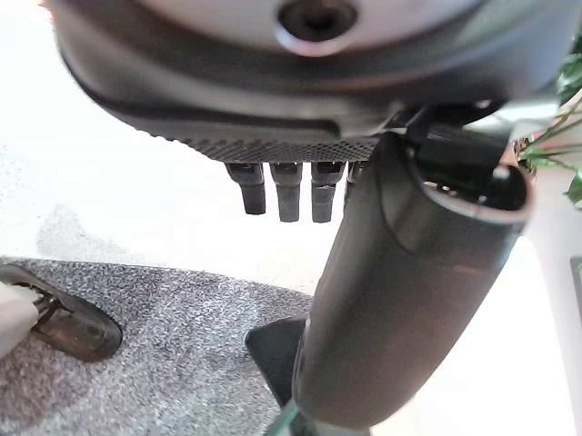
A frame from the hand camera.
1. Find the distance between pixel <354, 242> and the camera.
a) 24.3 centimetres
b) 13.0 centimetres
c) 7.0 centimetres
c
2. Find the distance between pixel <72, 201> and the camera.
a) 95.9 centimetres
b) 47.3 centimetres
b
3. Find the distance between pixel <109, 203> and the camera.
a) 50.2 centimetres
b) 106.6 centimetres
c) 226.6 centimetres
a
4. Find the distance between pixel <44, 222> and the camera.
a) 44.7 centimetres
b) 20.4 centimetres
a
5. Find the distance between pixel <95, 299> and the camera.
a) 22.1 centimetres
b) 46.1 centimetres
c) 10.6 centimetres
b
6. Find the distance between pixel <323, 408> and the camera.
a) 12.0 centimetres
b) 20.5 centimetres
a
